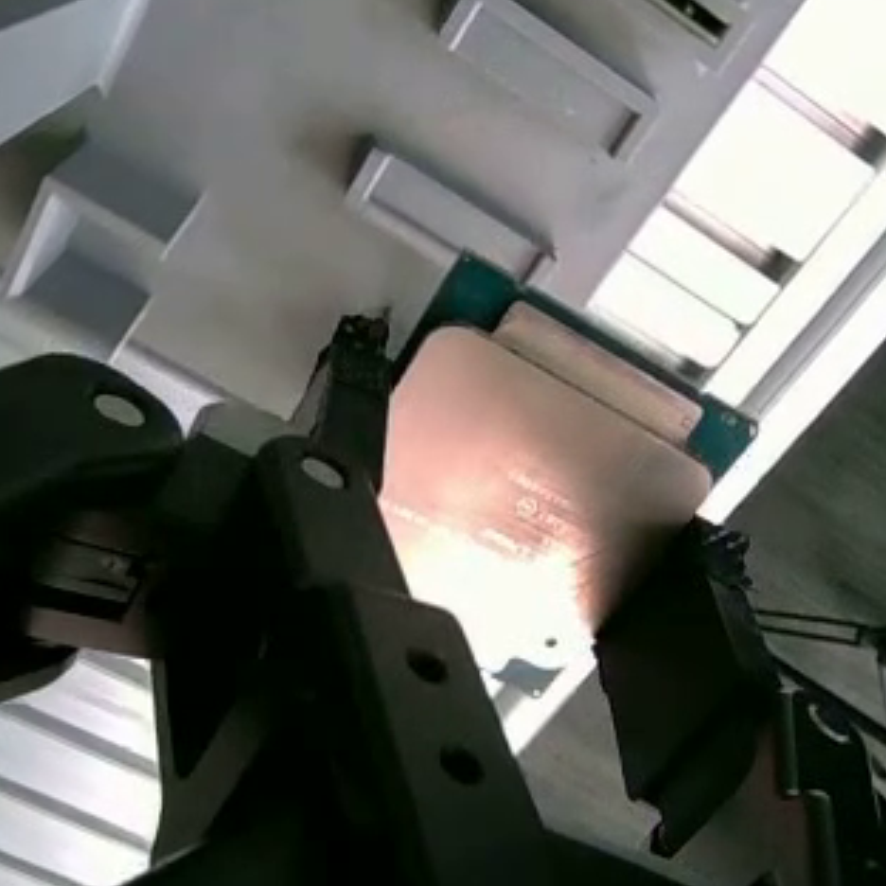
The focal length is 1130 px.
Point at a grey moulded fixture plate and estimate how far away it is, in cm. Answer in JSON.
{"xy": [506, 41], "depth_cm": 27.8}
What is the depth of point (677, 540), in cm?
14.8
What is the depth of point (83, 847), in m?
0.462
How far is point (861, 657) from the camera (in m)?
1.373
